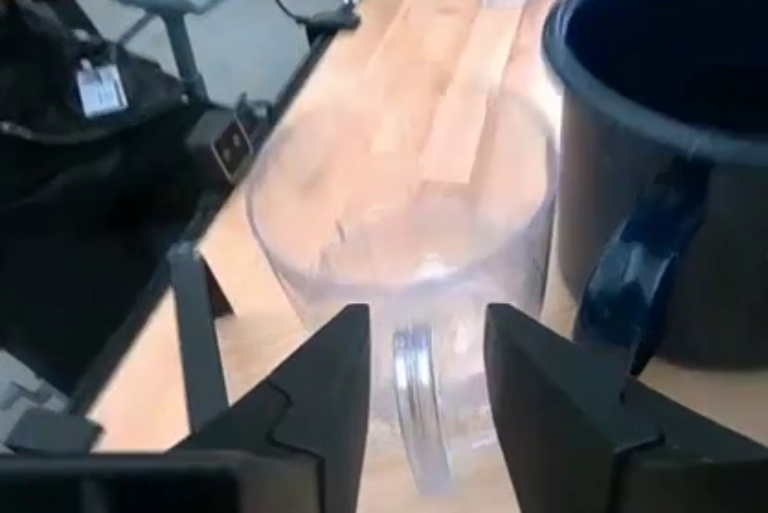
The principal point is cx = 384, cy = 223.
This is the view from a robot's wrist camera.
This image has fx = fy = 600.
Q1. Using the camera axes x right, y forward, z up, what are the x, y, z coordinates of the handle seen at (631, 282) in cm?
A1. 5.3, 12.6, -1.2

Q2. Determine where the navy mug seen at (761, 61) lies with respect to the gripper's fingertips, reporting x, y, z in cm with camera axes x right, y forward, z up.
A2. 10.8, 7.4, 6.9

